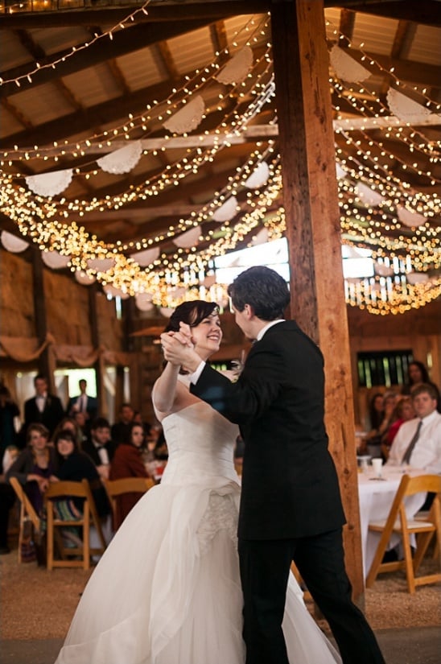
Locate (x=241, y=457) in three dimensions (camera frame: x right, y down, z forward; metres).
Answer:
(0.20, 1.20, 8.28)

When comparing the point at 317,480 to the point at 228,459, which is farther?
the point at 228,459

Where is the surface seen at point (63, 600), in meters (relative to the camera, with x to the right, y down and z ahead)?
(-1.00, 1.71, 5.49)

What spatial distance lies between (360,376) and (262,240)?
808 cm

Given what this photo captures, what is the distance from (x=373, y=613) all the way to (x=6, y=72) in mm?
5650

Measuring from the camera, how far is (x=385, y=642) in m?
3.97

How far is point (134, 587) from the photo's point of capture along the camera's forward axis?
10.1 feet

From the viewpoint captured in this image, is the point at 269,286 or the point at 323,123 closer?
the point at 269,286

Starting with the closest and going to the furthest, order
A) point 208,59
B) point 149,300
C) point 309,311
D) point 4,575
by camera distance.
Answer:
point 309,311 → point 4,575 → point 208,59 → point 149,300

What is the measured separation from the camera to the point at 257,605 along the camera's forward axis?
2.61 meters

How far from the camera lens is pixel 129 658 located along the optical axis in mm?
2959

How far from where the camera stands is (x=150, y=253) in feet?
31.5

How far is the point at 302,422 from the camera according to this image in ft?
8.59

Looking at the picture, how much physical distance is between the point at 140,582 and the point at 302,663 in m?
0.63

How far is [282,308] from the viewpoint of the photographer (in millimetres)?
2719

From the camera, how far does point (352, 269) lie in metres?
16.1

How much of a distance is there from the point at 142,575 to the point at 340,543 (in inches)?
31.2

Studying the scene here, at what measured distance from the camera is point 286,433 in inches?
103

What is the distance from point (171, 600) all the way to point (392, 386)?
14974 mm

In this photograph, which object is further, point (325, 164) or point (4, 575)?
point (4, 575)

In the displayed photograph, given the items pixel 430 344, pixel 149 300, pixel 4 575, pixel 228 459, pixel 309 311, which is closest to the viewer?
pixel 228 459

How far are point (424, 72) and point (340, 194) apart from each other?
2498 mm

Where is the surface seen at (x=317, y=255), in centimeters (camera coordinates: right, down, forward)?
(51, -40, 454)
